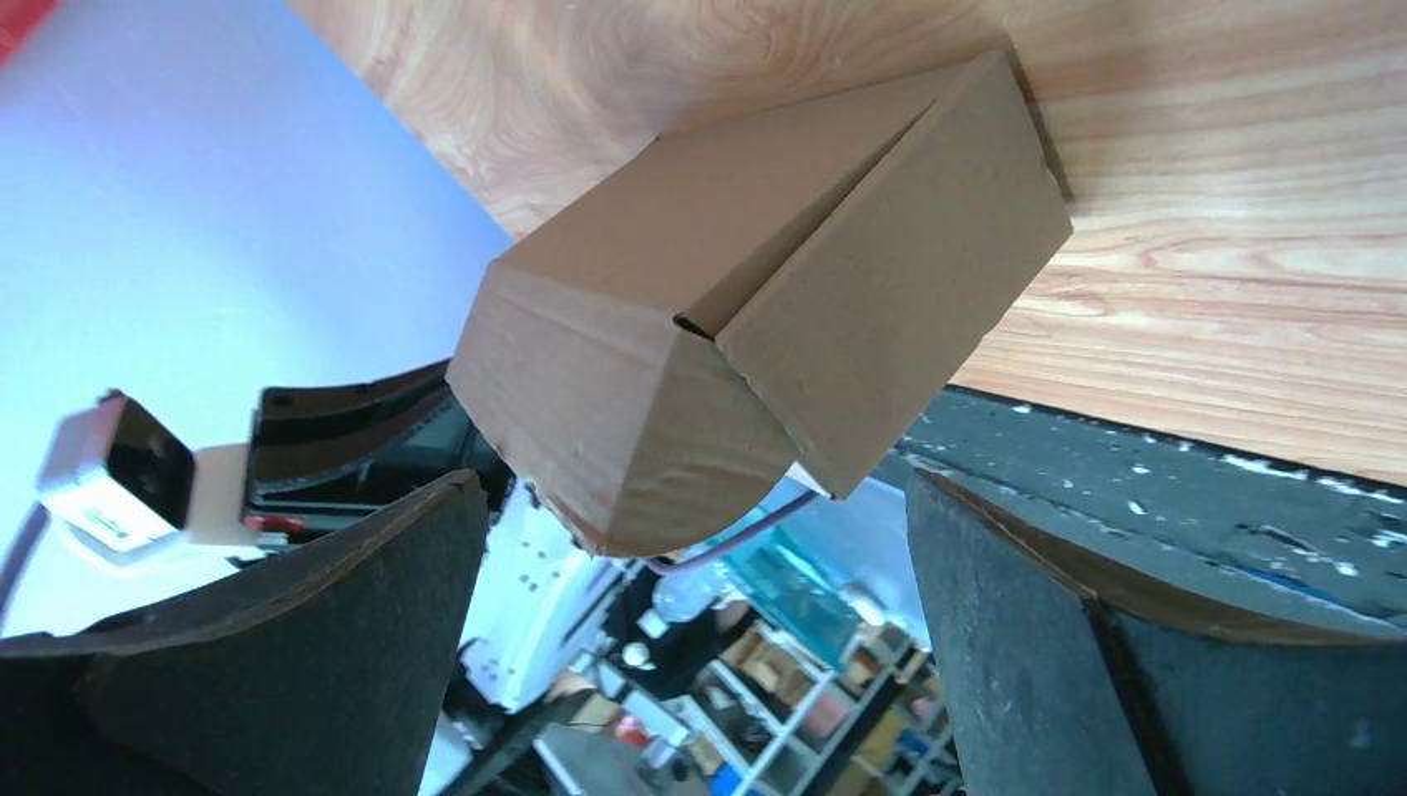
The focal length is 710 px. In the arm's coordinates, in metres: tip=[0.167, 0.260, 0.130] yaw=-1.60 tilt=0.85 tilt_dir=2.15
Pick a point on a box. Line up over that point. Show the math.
Box: pixel (735, 315)
Spot straight below the gripper: (1004, 118)
Offset right in the picture: about -0.010 m
Offset up in the picture: about 0.020 m, after correcting for the viewing angle (in raw pixels, the point is below the landing spot)
Picture right, in the arm's axes = (cos(yaw), sin(yaw)) = (cos(-1.60), sin(-1.60)) = (-0.029, -1.000)
Picture up, in the arm's axes = (-sin(yaw), cos(yaw)) = (1.000, -0.029)
Move = offset right * picture right + offset up * picture up = -0.010 * (-0.029, -1.000) + 0.020 * (1.000, -0.029) = (0.020, 0.009) m
New position = tip + move = (0.167, 0.260) + (0.020, 0.009) = (0.187, 0.269) m
Distance to move = sqrt(0.020^2 + 0.009^2) = 0.022 m
Already lined up (within 0.02 m)? 0.022 >= 0.02, so no
